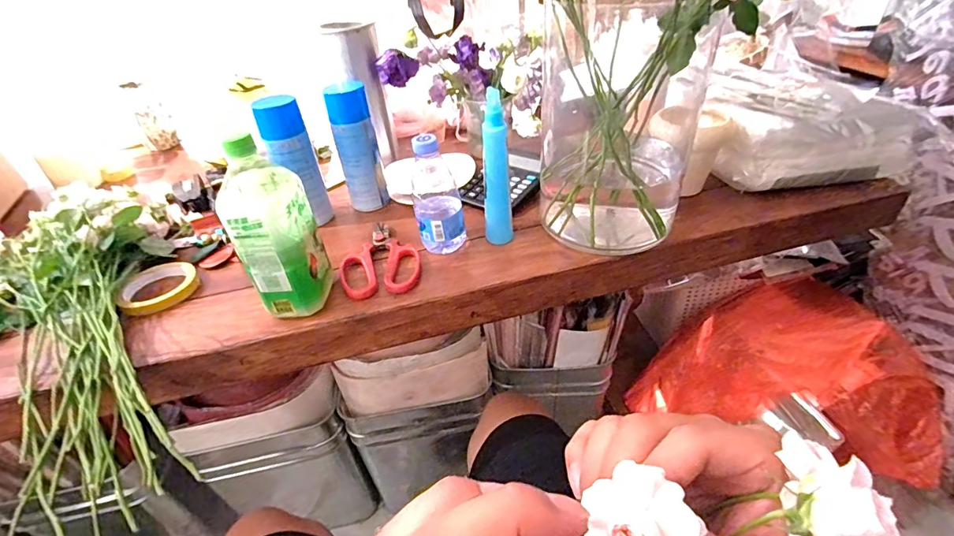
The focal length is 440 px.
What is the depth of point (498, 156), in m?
0.566
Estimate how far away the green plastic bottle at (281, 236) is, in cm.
50.6
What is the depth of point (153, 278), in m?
0.585
